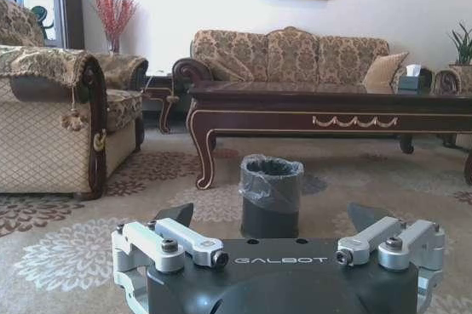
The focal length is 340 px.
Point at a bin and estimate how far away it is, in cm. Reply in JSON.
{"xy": [270, 195], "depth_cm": 116.8}
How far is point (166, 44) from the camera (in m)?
3.611
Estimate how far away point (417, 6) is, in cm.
378.3
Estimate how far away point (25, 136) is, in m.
1.414
